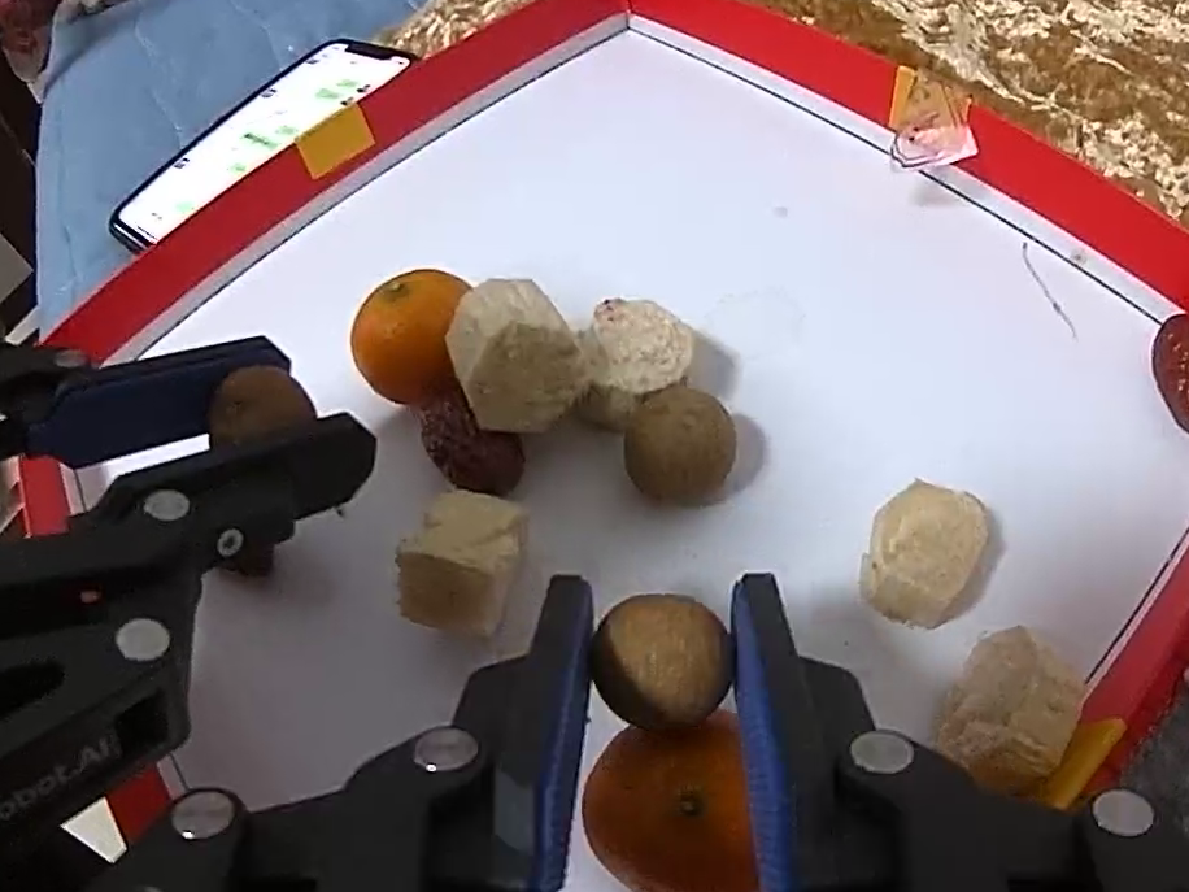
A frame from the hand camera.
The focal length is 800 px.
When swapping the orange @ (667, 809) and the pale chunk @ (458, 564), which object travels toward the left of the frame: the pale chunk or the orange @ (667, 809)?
the orange
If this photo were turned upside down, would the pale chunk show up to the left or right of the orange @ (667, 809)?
right
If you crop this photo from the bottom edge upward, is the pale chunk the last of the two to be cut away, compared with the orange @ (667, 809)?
yes
